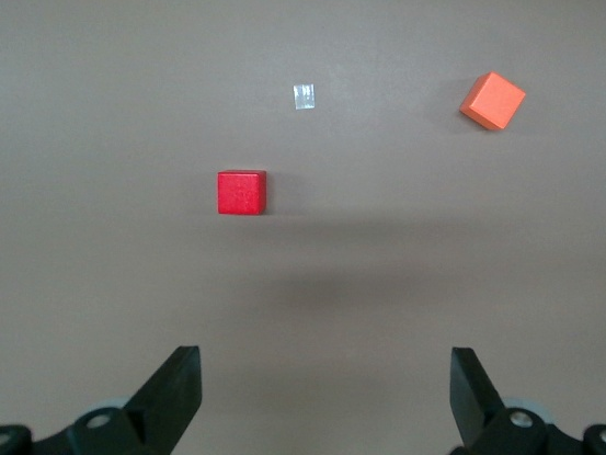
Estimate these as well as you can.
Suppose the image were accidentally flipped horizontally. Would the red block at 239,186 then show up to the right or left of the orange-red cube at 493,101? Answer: right
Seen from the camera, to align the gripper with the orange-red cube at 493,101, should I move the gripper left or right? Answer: right
